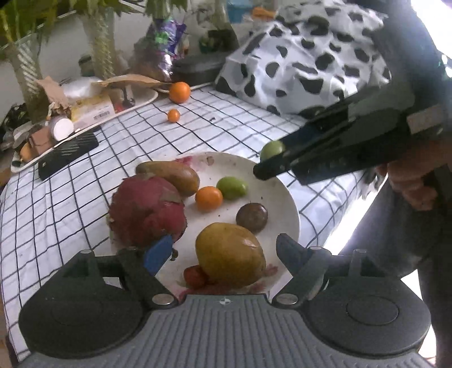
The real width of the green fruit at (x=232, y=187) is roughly 3.0 centimeters.
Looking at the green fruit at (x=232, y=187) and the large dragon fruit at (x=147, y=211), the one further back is the green fruit.
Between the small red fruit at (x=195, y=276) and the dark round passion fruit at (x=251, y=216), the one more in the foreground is the small red fruit.
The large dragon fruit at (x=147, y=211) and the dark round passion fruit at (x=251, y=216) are 10.6 centimeters apart.
